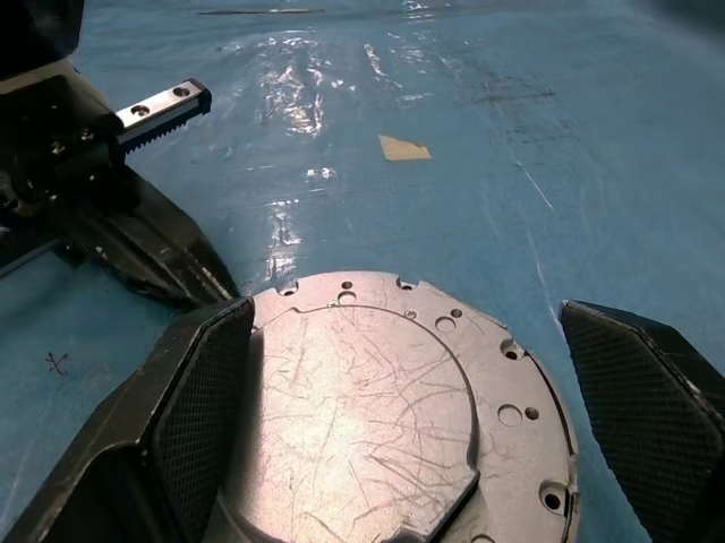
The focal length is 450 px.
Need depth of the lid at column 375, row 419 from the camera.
9 centimeters
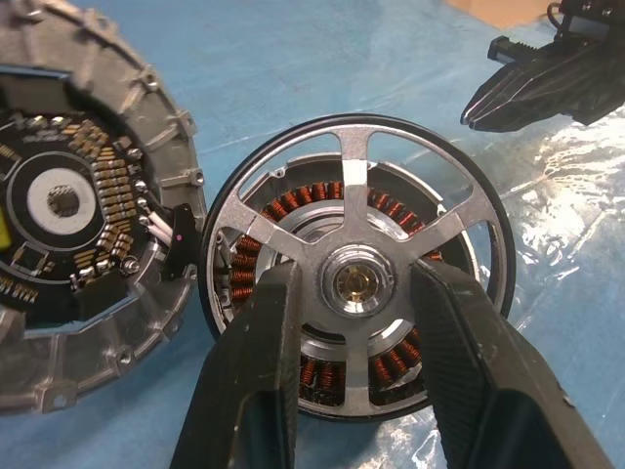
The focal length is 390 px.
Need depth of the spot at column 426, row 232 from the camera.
10 centimeters
